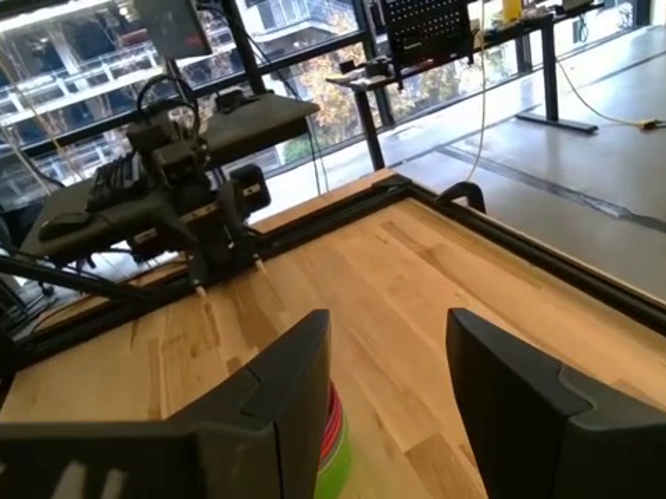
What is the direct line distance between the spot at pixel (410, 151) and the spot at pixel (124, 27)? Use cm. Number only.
237
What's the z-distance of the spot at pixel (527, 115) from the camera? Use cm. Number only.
367
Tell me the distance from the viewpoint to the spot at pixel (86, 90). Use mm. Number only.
3361
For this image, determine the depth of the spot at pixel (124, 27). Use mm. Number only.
3285
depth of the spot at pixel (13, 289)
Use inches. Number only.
122
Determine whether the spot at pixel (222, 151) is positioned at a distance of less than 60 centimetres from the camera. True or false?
false
